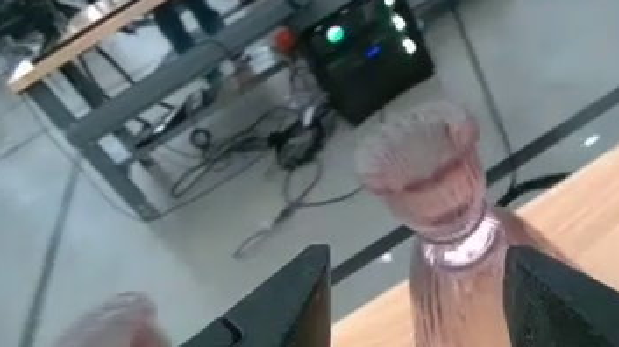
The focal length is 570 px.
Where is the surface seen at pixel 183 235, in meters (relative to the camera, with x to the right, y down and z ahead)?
(-0.521, 0.258, 2.427)

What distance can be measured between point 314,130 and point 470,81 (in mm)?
686

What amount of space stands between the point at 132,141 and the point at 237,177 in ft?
2.045

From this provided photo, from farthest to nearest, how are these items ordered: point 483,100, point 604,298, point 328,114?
1. point 328,114
2. point 483,100
3. point 604,298

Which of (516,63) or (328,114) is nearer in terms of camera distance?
(516,63)

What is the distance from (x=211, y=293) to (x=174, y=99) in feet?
4.152

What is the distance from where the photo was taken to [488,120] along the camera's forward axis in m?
1.989

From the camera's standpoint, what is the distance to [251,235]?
2.167 m

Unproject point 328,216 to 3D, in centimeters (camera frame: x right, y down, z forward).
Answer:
(7.1, 15.0, 200.7)

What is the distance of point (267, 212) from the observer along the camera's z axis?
2.226 metres

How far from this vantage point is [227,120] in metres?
3.066

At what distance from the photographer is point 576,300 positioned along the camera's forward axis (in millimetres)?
77

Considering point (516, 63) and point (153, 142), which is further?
point (153, 142)

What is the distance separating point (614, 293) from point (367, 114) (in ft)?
7.776

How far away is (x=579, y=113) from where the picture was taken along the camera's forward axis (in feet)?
5.794

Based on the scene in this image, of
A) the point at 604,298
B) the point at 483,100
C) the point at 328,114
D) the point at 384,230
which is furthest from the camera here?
the point at 328,114

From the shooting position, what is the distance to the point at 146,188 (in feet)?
9.669

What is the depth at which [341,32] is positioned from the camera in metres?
2.246

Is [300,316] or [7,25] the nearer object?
[300,316]

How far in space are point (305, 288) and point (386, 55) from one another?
7.647 feet

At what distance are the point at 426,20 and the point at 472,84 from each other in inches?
30.74

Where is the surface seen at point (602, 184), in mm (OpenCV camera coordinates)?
(123, 5, 229)

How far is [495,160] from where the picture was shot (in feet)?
5.946
